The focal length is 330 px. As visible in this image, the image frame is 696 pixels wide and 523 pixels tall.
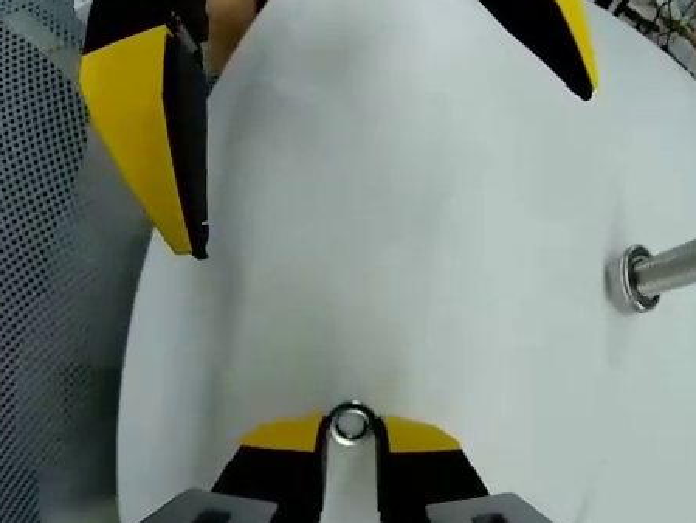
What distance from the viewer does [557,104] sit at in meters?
0.17

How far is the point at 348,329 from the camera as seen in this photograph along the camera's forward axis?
129 millimetres

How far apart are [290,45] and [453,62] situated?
10.1 cm

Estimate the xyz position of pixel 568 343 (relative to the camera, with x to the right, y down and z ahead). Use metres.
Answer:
(0.105, 0.038, 0.127)

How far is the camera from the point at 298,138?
0.498ft

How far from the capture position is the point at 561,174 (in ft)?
0.49

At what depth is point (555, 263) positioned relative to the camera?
0.451ft

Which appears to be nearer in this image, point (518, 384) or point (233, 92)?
point (518, 384)

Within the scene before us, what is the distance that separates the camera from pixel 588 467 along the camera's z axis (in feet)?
0.36

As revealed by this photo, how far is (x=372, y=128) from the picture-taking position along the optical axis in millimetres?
154

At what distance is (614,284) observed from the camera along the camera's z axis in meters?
0.13

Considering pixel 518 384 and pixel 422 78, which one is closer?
pixel 518 384

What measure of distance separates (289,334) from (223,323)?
1.12 inches

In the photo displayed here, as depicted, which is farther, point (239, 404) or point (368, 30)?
point (368, 30)

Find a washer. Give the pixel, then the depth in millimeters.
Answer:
[351,422], 119 millimeters

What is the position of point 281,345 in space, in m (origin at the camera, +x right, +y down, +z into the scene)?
(-0.027, 0.033, 0.127)

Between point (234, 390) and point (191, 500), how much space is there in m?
0.07

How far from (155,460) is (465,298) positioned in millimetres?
158
